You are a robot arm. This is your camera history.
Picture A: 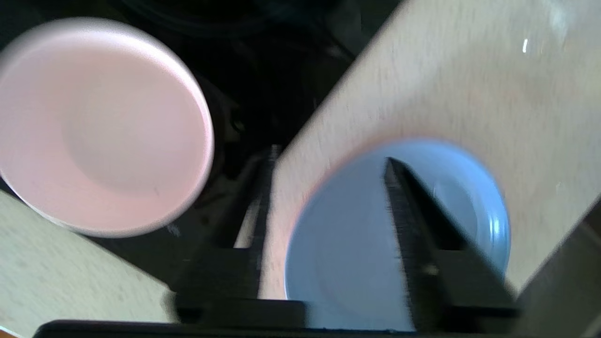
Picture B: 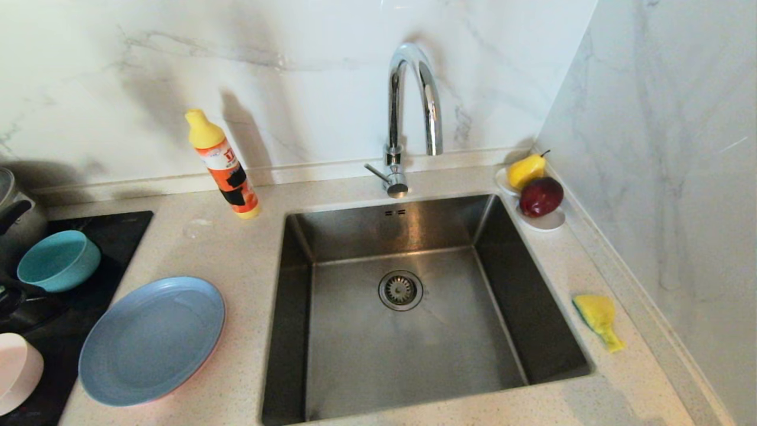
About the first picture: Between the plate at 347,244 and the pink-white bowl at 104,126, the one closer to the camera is the pink-white bowl.
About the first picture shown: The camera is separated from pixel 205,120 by eight inches.
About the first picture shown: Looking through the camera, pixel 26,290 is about nine inches away.
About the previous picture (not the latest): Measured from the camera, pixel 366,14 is ten inches away.
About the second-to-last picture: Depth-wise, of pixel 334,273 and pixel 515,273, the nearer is pixel 334,273.
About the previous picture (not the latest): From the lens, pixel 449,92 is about eleven inches away.
